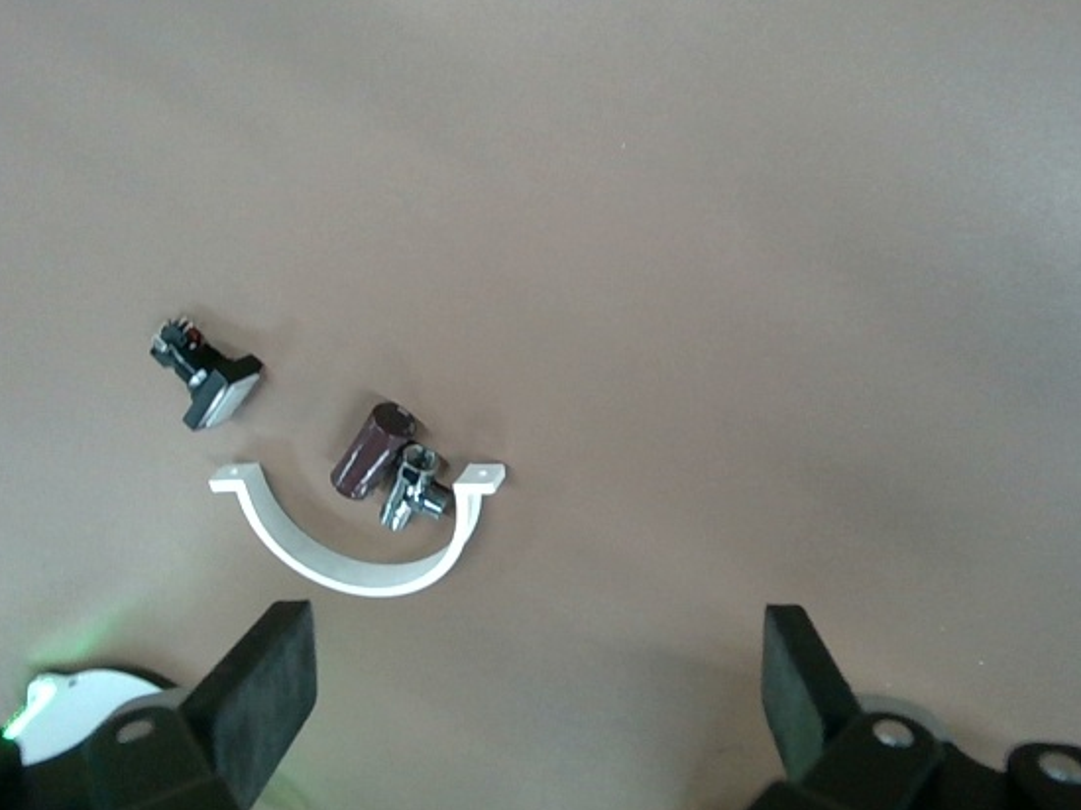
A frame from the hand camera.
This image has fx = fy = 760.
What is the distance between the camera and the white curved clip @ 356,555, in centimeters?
~52.6 centimeters
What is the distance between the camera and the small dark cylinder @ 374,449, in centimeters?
~45.6 centimeters
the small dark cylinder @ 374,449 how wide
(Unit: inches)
~1.2 inches
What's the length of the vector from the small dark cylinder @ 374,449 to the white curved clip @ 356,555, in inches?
~4.4 inches
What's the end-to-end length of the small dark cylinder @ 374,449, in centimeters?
~6.6 centimeters
